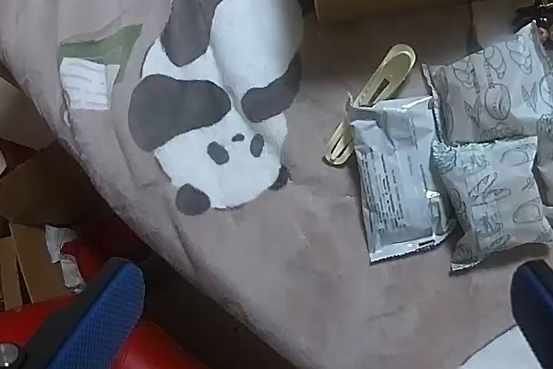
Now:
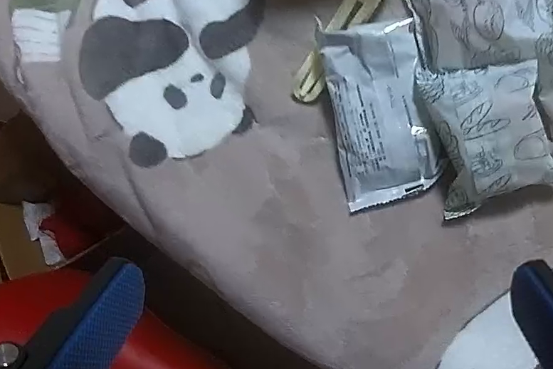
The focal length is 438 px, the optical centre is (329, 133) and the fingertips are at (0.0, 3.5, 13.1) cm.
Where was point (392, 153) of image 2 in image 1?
[409, 213]
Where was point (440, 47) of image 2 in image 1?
[454, 123]
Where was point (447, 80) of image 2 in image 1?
[459, 153]
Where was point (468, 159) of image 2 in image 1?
[474, 221]
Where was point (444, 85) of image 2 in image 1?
[456, 157]
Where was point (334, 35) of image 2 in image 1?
[363, 110]
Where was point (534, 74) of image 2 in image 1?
[534, 149]
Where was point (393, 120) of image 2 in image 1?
[411, 185]
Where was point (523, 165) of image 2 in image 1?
[520, 228]
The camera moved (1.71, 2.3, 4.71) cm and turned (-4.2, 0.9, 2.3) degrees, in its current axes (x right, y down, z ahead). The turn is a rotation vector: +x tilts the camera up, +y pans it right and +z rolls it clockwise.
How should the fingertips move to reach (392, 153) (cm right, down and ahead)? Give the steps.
Match in image 1: (409, 213)
Lens distortion: too large to triangulate
Depth by eye ~ 30.2 cm
Right of the camera = (x - centre x) * depth / focal length = (392 - 329) * 30.2 / 438 = 4.3 cm
Down from the camera = (y - centre y) * depth / focal length = (153 - 133) * 30.2 / 438 = 1.4 cm
Offset = (right, down, depth) - fingertips = (4.3, 1.4, 30.2) - (0.0, 3.5, 13.1) = (4.3, -2.1, 17.1) cm
Would closing now pinch that exact spot? no
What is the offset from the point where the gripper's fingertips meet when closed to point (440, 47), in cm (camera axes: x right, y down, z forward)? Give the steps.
Match in image 1: (454, 123)
Lens distortion: too large to triangulate
Depth by eye ~ 30.0 cm
Right of the camera ~ 7.8 cm
Down from the camera ~ -6.1 cm
Offset = (right, down, depth) - fingertips = (7.8, -6.1, 30.0) - (0.0, 3.5, 13.1) = (7.8, -9.6, 16.9) cm
Would closing now pinch that exact spot? no
